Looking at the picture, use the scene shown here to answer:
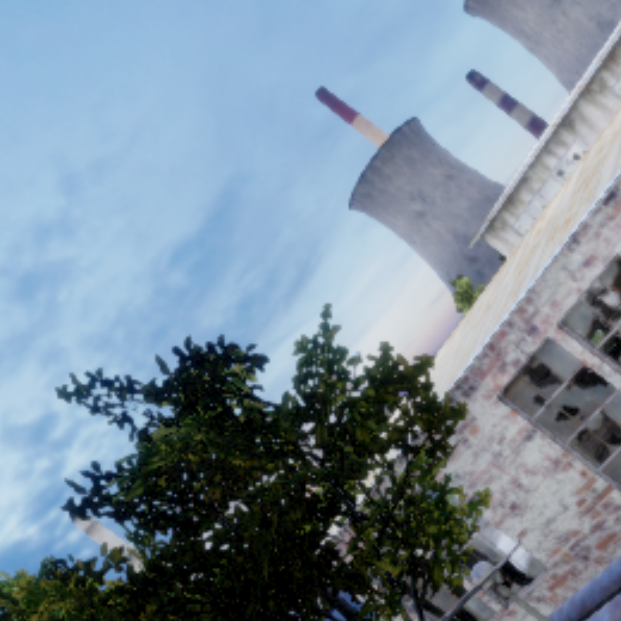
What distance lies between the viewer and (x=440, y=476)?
1510 cm

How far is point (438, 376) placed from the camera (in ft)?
56.4

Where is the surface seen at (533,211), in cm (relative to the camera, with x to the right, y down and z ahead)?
(1261, -552, 4113)

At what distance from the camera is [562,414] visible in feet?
83.1

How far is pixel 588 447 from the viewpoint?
23.2 meters

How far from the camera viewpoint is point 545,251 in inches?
509

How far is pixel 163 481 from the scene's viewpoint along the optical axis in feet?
35.9

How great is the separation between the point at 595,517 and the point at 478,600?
185 inches

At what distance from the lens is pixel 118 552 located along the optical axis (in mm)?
10656

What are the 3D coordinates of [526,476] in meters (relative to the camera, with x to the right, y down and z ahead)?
(4.17, 3.19, 14.01)

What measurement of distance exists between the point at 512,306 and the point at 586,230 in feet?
6.37

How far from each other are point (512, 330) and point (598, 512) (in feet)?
13.1

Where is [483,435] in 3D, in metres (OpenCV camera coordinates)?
(3.35, 2.40, 14.13)

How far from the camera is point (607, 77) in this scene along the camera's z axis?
30.7 meters

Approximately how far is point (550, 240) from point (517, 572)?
10589 millimetres

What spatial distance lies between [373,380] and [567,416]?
14941mm

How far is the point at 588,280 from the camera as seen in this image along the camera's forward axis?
1174 cm
